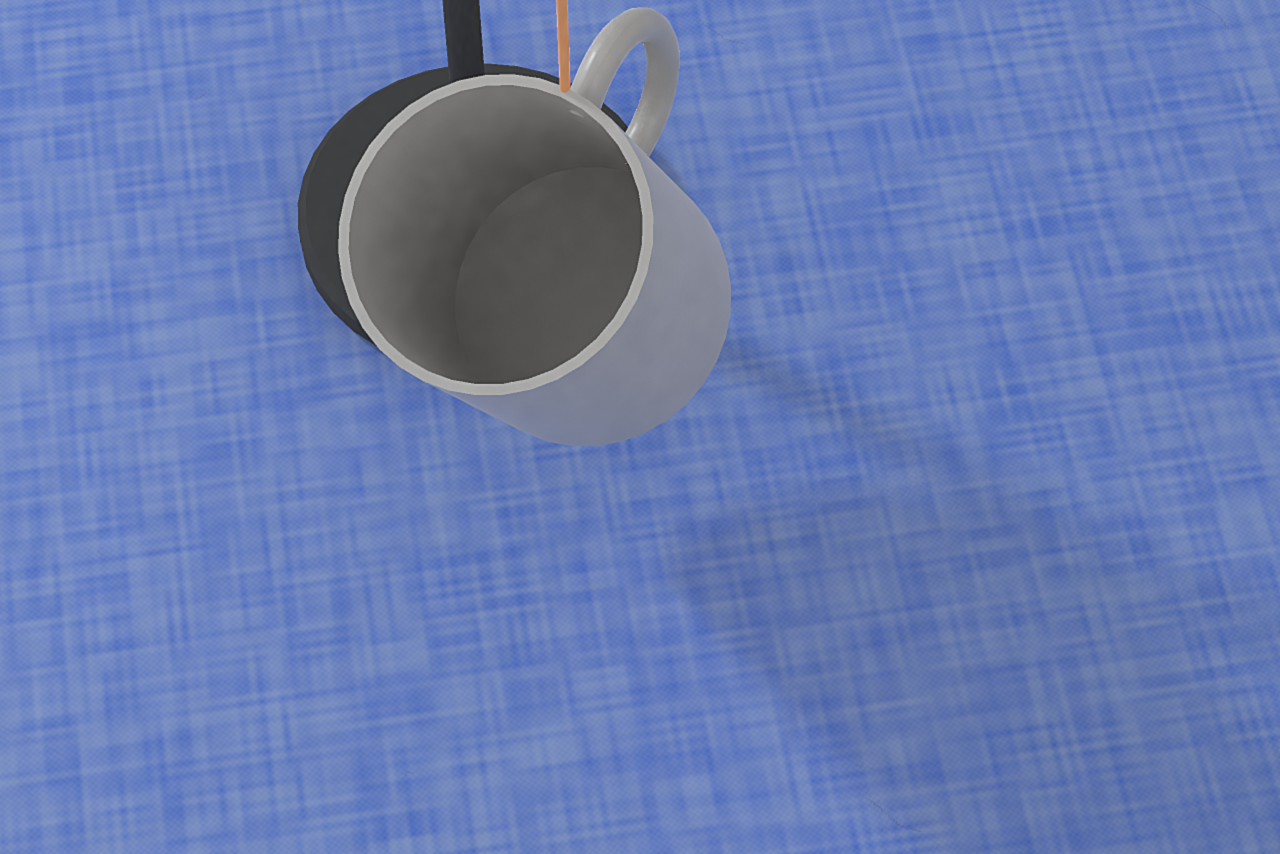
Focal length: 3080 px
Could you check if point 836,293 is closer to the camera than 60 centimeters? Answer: no
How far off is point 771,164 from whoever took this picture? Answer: 106.0 centimeters
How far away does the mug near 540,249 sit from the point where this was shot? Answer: 95.6 centimeters
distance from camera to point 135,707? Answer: 95.2 centimeters
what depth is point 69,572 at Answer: 97.7 centimeters
